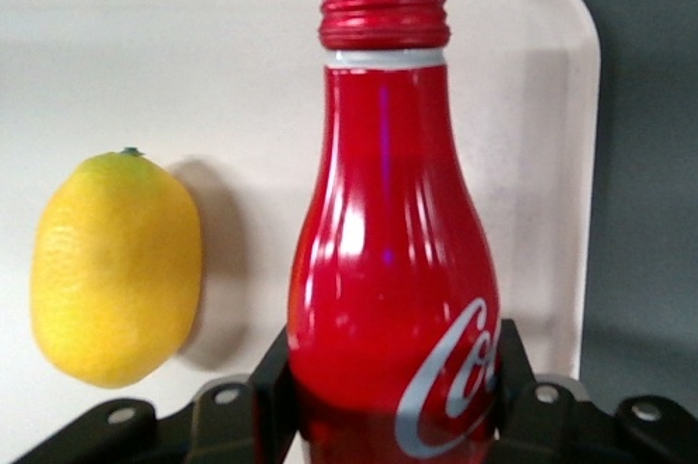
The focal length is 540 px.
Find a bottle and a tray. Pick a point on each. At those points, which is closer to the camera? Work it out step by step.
Bottle: at (391, 298), depth ≈ 11.3 cm
Tray: at (189, 63), depth ≈ 22.4 cm
Comparison: 11.3 < 22.4
Closer: bottle
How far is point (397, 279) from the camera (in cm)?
11.3
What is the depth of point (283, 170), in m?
0.214
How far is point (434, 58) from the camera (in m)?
0.116
